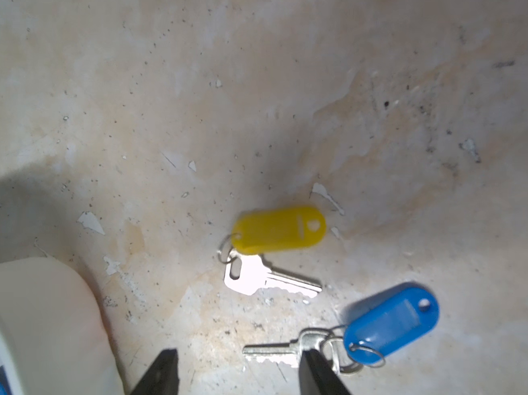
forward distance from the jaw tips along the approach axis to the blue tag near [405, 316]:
3 centimeters
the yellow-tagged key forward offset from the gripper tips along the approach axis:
6 centimeters
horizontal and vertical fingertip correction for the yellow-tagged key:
3 centimeters to the right, then 2 centimeters up
